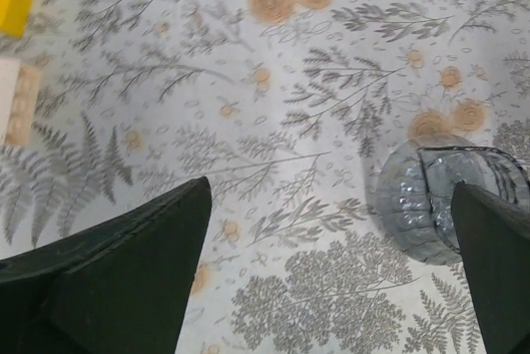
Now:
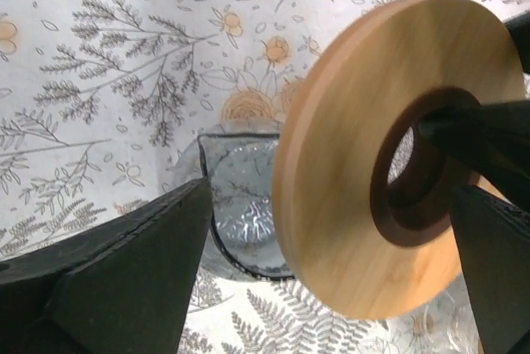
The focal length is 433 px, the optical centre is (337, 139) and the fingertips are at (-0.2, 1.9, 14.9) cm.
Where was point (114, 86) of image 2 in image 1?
[332, 112]
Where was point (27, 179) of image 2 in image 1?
[277, 181]
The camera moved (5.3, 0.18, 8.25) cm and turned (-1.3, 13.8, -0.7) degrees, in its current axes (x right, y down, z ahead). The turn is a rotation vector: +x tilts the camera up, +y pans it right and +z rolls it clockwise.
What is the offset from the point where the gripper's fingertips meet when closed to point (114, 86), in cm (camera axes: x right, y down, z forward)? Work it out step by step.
Same point in image 1: (332, 112)
Lens distortion: small
With the camera's turn undone = (332, 112) rotated by (1.3, -13.8, 0.7) degrees = (226, 100)
Shift in x = 226 - 114 = 112 px
Pixels from centre = 226 - 337 = -111 px
Depth = (focal length * move right - pixels from centre * move ahead) / shift = (433 * 5.3 - (-111) * 8.25) / 112 = (2294.9 - (-915.75)) / 112 = 3210.65 / 112 = 28.7 cm
Right of the camera = (x - centre x) * depth / focal length = (114 - 337) * 28.7 / 433 = -14.8 cm
Down from the camera = (y - centre y) * depth / focal length = (86 - 139) * 28.7 / 433 = -3.5 cm
From the fingertips = (right, down, depth) - fingertips = (-14.8, -3.5, 28.7) - (-0.2, 1.9, 14.9) = (-14.6, -5.4, 13.8) cm
Between the fingers? no
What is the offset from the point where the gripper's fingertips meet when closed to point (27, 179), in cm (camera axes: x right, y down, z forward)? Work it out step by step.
Same point in image 1: (277, 181)
Lens distortion: small
With the camera's turn undone = (277, 181) rotated by (1.3, -13.8, 0.7) degrees = (165, 172)
Shift in x = 165 - 27 = 138 px
Pixels from centre = 165 - 337 = -172 px
Depth = (focal length * move right - pixels from centre * move ahead) / shift = (433 * 5.3 - (-172) * 8.25) / 138 = (2294.9 - (-1419)) / 138 = 3713.9 / 138 = 26.9 cm
Right of the camera ≈ -19.6 cm
Down from the camera ≈ 2.5 cm
From the fingertips = (right, down, depth) - fingertips = (-19.6, 2.5, 26.9) - (-0.2, 1.9, 14.9) = (-19.4, 0.6, 12.0) cm
Between the fingers? no
